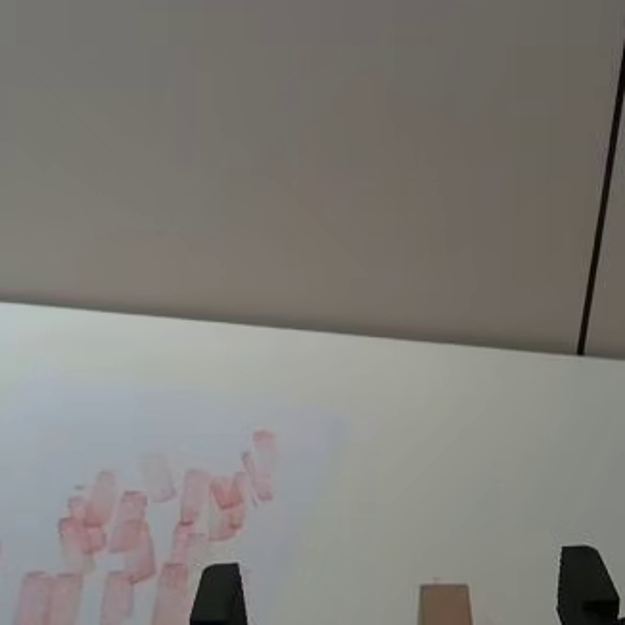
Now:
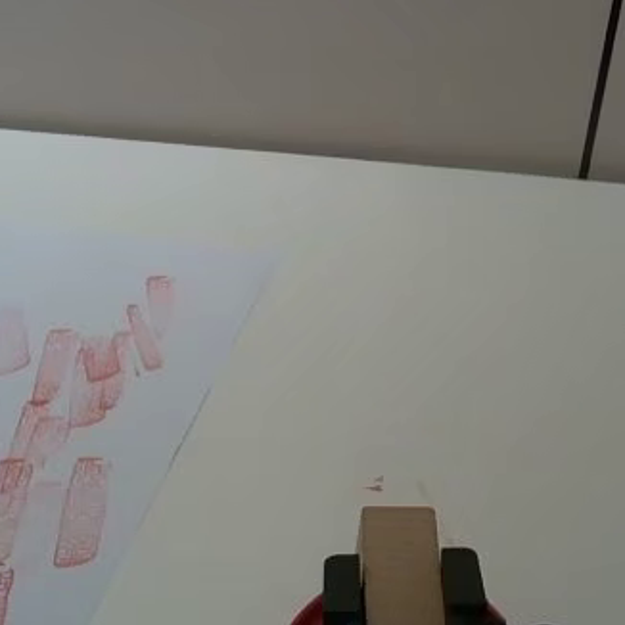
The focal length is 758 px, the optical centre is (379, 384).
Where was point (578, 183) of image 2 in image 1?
[577, 358]
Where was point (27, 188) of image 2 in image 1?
[159, 362]
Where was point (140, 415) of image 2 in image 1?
[261, 532]
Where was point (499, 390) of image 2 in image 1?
[521, 516]
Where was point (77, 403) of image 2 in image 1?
[214, 524]
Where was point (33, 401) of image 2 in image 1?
[182, 522]
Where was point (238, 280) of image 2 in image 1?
[324, 434]
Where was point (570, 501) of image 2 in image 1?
hidden
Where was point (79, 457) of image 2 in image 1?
[220, 562]
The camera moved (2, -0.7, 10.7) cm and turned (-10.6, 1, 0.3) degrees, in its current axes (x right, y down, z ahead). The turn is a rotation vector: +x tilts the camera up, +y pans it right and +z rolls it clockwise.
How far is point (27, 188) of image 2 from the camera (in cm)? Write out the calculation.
Same point in image 1: (159, 362)
Lens distortion: small
Without the rotation = (159, 362) rotated by (10.6, -1, -0.3) degrees = (139, 220)
Shift in x = 139 - 27 = 112 px
Pixels from centre = 139 - 379 = -240 px
Depth = (focal length * move right - pixels from centre * move ahead) / shift = (758 * 2 - (-240) * 10.7) / 112 = (1516 - (-2568)) / 112 = 4084 / 112 = 36.5 cm
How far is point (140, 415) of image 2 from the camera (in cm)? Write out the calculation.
Same point in image 1: (261, 532)
Lens distortion: small
Without the rotation = (261, 532) rotated by (10.6, -1, -0.3) degrees = (250, 391)
Shift in x = 250 - 140 = 110 px
Pixels from centre = 250 - 379 = -129 px
Depth = (focal length * move right - pixels from centre * move ahead) / shift = (758 * 2 - (-129) * 10.7) / 110 = (1516 - (-1380.3)) / 110 = 2896.3 / 110 = 26.3 cm
